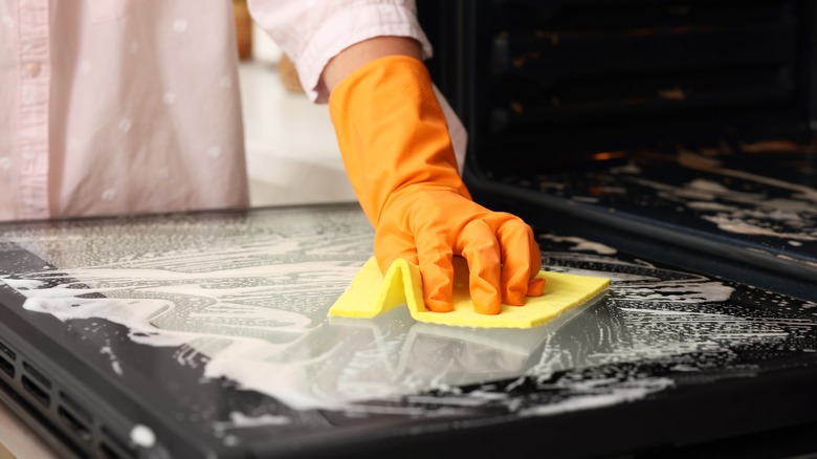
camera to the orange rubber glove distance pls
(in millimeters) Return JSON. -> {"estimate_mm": 1236}
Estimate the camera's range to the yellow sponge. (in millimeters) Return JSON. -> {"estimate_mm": 1079}
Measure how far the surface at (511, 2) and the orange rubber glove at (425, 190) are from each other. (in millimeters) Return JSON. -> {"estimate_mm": 430}
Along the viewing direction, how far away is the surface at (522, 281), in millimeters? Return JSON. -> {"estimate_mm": 1101}
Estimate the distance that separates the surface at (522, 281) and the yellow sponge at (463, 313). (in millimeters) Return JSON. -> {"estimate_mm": 51}
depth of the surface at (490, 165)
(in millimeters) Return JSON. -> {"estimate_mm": 1626}
